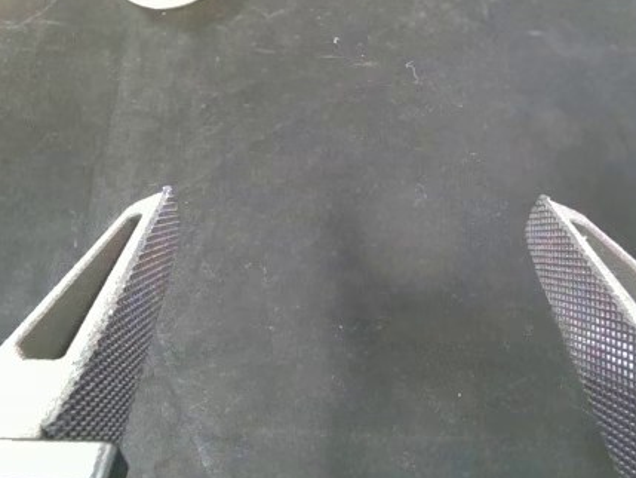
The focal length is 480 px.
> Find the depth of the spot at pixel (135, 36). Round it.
0.26 m
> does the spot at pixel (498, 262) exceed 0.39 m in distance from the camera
no
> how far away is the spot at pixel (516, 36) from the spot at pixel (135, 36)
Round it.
0.20 m
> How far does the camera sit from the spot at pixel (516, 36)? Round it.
0.25 m
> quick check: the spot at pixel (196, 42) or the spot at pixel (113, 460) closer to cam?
the spot at pixel (113, 460)
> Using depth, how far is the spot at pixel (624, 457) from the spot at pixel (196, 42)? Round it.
0.25 m
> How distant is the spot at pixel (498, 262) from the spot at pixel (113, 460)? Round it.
0.17 m
